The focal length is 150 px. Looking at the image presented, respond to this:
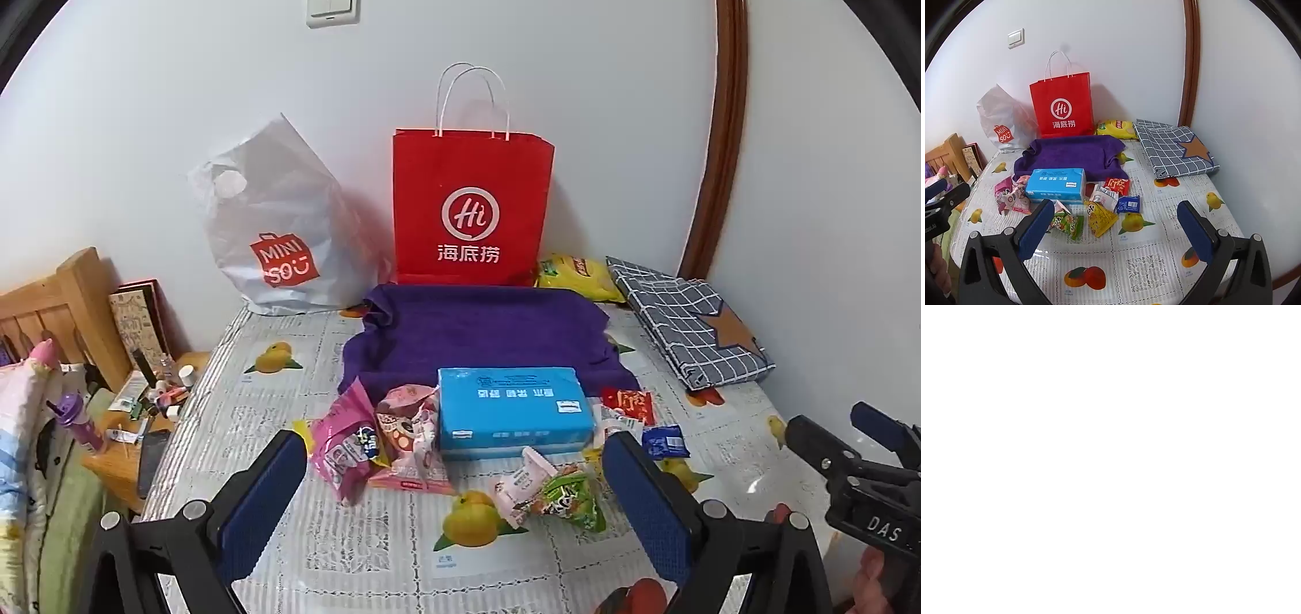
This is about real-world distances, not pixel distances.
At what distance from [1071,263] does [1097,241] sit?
7.6 centimetres

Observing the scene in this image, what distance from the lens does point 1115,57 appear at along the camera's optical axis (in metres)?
0.50

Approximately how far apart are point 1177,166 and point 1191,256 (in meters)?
0.28

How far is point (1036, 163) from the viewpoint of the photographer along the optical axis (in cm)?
47.6

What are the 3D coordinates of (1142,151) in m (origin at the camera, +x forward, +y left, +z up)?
(0.538, -0.101, 0.031)

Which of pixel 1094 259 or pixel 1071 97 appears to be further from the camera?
pixel 1071 97

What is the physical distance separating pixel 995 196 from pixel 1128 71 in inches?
26.44

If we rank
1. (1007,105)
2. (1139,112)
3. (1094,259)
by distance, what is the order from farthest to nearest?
(1139,112), (1007,105), (1094,259)

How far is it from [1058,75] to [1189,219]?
65.8cm

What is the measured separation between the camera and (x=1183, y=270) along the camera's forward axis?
0.21 metres

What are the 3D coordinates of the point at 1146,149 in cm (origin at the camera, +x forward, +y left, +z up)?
(47.7, -10.0, 3.3)

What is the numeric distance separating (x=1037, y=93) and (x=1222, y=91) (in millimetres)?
687

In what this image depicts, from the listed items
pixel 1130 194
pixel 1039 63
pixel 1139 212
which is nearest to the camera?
pixel 1139 212

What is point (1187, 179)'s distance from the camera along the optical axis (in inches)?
16.32

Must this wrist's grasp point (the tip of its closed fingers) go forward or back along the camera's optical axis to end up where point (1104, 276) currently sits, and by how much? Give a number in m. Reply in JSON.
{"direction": "forward", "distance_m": 0.083}

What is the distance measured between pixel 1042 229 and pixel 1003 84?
74.6 centimetres

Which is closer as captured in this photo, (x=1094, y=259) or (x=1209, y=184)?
(x=1094, y=259)

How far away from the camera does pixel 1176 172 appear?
1.347 feet

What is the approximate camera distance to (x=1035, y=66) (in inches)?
18.16

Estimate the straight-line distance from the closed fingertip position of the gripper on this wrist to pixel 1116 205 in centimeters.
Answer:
23.4

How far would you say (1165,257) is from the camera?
0.781 ft

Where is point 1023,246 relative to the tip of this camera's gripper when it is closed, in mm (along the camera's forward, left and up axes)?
(-75, 50, -9)

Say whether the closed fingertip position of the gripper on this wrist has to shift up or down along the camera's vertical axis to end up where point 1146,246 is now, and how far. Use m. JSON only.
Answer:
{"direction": "down", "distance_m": 0.147}

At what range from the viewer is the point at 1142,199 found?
368mm

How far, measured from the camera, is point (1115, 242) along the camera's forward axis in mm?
272

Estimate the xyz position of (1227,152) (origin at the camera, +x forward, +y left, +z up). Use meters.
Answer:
(0.415, -0.406, 0.026)

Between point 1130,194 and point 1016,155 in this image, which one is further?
point 1016,155
